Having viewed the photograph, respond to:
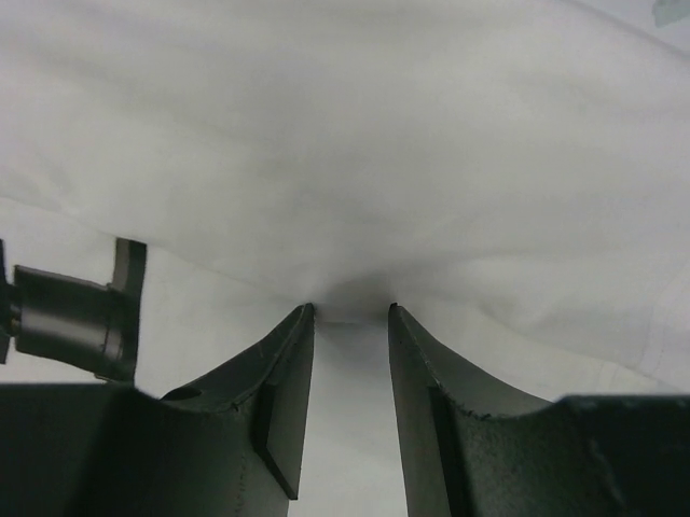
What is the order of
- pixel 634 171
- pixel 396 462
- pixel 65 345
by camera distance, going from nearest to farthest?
1. pixel 634 171
2. pixel 65 345
3. pixel 396 462

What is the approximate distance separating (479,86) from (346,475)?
16.5 cm

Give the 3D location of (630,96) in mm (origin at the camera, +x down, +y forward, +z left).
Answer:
(-51, 127, -84)

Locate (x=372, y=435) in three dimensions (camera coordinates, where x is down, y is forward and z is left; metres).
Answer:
(0.072, 0.178, -0.008)

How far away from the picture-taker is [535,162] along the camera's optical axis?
5.29 inches

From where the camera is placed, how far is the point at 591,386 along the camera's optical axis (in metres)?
0.17

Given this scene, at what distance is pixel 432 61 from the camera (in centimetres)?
12.3

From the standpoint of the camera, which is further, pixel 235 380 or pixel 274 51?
pixel 274 51

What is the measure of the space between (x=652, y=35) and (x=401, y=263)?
0.326 ft

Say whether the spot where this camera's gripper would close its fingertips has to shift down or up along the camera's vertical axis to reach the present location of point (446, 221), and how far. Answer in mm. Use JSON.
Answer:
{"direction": "up", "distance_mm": 32}

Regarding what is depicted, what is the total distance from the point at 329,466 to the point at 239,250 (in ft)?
0.35

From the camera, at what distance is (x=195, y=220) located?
0.14 meters

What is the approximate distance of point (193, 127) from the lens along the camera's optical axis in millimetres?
128

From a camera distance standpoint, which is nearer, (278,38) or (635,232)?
(278,38)

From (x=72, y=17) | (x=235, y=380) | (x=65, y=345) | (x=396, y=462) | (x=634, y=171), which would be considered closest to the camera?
(x=235, y=380)

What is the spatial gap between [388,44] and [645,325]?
13.8cm

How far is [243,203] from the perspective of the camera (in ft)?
0.45

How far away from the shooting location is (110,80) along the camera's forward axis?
12.3 centimetres

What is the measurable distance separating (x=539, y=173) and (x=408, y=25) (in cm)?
6.1

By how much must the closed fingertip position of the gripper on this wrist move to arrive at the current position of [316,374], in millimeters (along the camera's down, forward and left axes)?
(25, 16, 13)

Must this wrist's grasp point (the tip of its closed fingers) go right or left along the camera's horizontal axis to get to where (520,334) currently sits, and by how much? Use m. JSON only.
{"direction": "right", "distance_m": 0.064}

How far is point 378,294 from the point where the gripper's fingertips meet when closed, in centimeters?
1.3

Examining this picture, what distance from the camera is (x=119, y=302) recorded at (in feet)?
0.50

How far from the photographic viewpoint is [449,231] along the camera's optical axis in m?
0.14

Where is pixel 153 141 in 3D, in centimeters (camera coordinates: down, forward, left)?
(-3.8, 13.0, 6.2)

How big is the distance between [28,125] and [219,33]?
6.5 cm

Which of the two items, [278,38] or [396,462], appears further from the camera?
[396,462]
